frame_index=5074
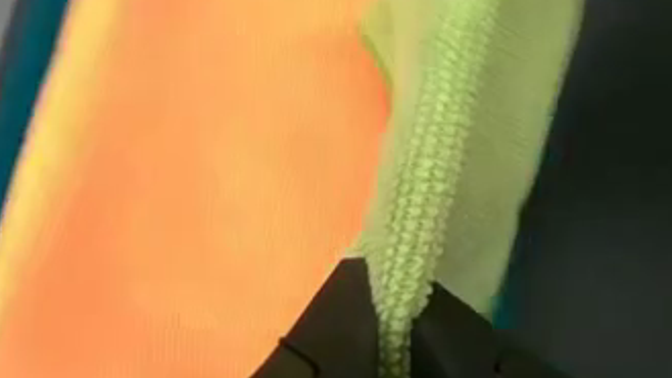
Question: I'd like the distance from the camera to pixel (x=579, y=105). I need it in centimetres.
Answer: 25.5 cm.

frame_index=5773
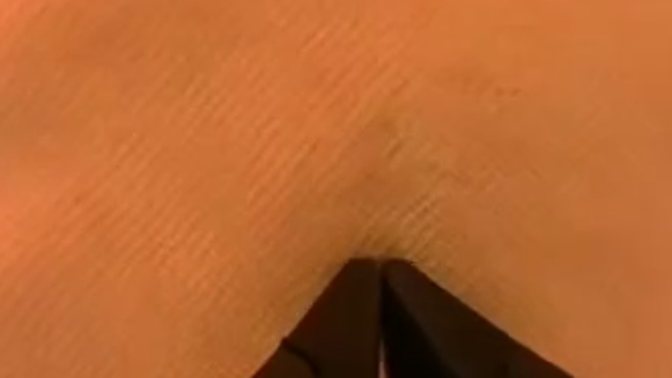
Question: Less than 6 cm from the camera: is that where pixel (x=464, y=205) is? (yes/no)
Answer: No.

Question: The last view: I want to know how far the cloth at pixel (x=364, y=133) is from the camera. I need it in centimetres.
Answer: 10.5 cm.

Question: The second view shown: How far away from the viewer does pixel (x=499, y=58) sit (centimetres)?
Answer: 10.4 cm.

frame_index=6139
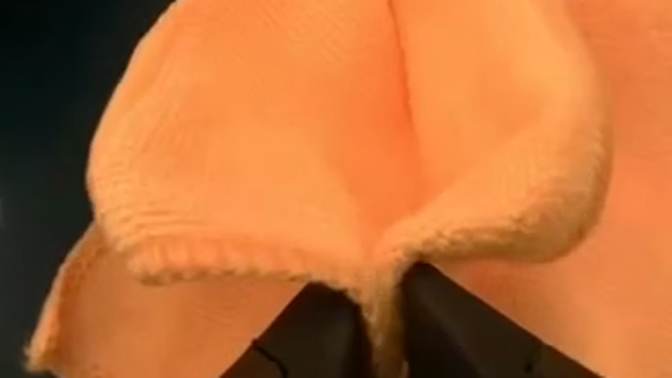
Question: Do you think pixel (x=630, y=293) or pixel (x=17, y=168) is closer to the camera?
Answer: Pixel (x=630, y=293).

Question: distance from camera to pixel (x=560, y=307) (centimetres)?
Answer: 12.8 cm.

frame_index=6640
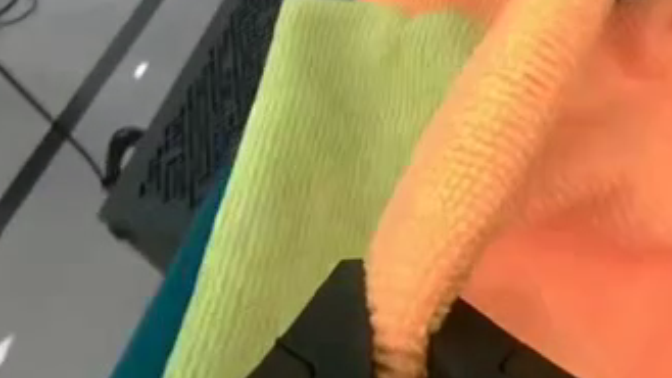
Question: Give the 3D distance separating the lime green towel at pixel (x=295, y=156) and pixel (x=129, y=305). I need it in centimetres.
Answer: 106.3 cm.

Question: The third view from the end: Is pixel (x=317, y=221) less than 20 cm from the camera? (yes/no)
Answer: Yes.

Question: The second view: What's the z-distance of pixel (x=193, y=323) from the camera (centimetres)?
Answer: 10.7 cm.

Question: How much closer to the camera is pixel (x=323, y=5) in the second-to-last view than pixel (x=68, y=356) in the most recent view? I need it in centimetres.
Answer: 98.8 cm.

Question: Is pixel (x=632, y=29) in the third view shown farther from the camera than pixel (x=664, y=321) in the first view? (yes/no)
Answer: No.

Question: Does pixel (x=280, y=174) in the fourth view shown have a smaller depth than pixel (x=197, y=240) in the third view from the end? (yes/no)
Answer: No.

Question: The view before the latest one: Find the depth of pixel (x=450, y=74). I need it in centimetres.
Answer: 12.3 cm.

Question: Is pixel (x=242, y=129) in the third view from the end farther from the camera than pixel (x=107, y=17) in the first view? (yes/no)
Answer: No.

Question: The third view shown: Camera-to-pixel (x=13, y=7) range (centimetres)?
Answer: 23.5 cm.

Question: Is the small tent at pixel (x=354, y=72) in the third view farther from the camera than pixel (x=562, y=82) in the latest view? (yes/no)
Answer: Yes.

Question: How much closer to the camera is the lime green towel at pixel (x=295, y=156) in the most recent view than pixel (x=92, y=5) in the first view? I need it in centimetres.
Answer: 6.7 cm.

